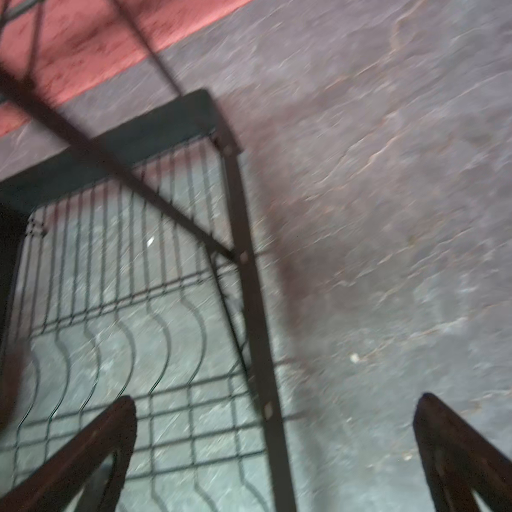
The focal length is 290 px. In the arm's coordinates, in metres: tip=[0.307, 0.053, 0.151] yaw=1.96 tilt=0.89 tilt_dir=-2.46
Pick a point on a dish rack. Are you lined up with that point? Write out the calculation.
Dish rack: at (110, 294)
Where the gripper would land if lowered straight down: (330, 387)
Offset right in the image ≈ -0.224 m
Offset up in the image ≈ 0.082 m
Image right, in the arm's axes = (cos(yaw), sin(yaw)) = (cos(1.96), sin(1.96)) = (-0.379, 0.925)
Image up, in the arm's axes = (-sin(yaw), cos(yaw)) = (-0.925, -0.379)
Move = offset right × image right + offset up × image up = -0.224 × (-0.379, 0.925) + 0.082 × (-0.925, -0.379) = (0.009, -0.238) m
Target = tip + move = (0.307, 0.053) + (0.009, -0.238) = (0.316, -0.185) m
Distance to move = √(0.009² + (-0.238)²) = 0.238 m
Lined up (within 0.02 m)? 0.238 ≥ 0.02, so no
